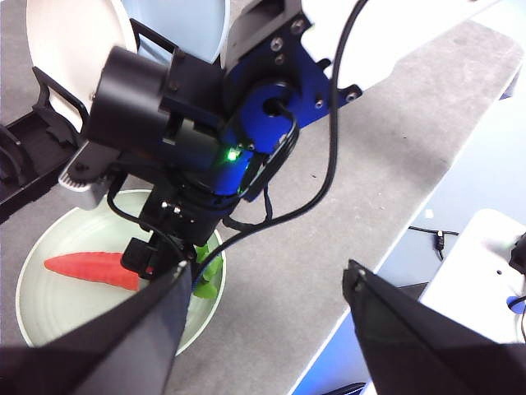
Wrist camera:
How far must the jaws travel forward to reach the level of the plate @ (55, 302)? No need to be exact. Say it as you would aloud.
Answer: Twenty centimetres
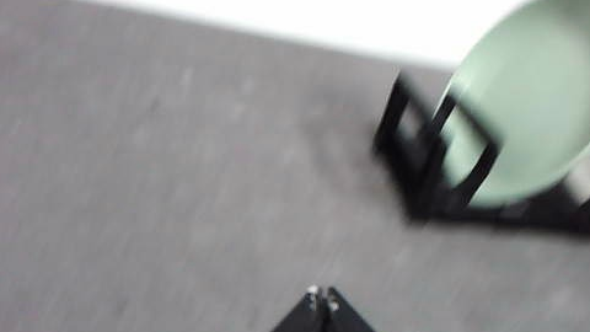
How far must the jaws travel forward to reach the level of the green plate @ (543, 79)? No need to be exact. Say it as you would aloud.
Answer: Thirty-eight centimetres
